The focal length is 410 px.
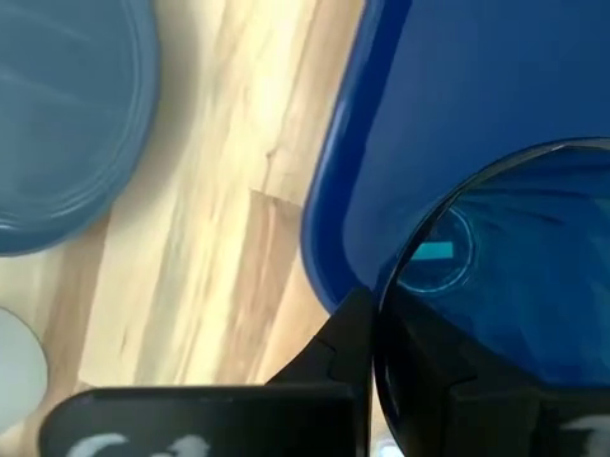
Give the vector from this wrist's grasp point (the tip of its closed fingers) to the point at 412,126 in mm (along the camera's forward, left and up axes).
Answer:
(129, -44, 80)

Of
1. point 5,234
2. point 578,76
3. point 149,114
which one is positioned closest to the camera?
point 578,76

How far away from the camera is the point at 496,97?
0.22 meters

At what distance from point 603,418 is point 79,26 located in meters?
0.33

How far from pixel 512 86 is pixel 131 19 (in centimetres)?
23.5

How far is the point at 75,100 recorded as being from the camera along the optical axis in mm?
288

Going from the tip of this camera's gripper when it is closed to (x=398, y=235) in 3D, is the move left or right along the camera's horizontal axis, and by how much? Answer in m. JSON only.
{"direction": "right", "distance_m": 0.038}

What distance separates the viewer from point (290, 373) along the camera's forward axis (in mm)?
63

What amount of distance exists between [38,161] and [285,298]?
198 mm

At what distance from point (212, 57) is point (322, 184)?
0.11m

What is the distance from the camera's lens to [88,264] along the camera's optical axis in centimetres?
31.0

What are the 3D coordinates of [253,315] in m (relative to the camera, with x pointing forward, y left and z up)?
(0.284, 0.034, -0.059)

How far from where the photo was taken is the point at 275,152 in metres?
0.26

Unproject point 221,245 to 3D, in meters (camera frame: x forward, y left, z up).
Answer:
(0.281, 0.055, -0.012)

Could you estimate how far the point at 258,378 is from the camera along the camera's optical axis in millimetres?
292

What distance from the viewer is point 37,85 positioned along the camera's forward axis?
0.29 meters

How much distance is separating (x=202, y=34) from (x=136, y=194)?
114 millimetres

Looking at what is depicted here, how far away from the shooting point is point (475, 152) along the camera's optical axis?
0.757ft

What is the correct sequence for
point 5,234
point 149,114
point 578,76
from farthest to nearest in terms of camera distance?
1. point 5,234
2. point 149,114
3. point 578,76

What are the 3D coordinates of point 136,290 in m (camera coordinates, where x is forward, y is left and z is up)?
(0.304, 0.120, -0.044)

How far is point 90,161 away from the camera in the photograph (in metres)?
0.29

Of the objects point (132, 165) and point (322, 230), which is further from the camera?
point (132, 165)

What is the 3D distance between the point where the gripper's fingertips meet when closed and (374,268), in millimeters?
150

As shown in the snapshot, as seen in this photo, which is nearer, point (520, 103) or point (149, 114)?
point (520, 103)

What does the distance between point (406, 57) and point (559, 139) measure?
3.86 inches

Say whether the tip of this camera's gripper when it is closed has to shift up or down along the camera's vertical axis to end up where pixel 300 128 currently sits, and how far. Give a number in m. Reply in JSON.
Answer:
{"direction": "up", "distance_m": 0.082}

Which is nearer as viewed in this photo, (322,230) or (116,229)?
(322,230)
